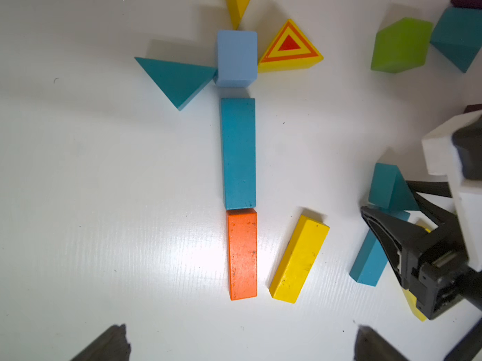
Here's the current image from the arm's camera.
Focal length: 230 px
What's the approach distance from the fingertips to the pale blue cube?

5.4 inches.

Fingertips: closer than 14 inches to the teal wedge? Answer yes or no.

Yes.

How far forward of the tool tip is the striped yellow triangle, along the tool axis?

5.8 inches.

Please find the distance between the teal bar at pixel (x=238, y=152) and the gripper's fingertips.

5.7 inches.

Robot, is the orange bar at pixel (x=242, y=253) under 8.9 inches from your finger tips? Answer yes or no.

Yes.

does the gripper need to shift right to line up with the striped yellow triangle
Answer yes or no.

Yes.

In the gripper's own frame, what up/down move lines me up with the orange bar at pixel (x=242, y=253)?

Down by 2.2 inches.

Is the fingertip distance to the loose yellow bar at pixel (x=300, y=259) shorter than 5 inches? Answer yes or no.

No.

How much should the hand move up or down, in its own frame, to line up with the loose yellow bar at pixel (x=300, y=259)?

Down by 2.7 inches.

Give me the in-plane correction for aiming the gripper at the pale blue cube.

Left by 0.1 inches and up by 4.0 inches.

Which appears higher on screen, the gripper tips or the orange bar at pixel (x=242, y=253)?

The orange bar at pixel (x=242, y=253).

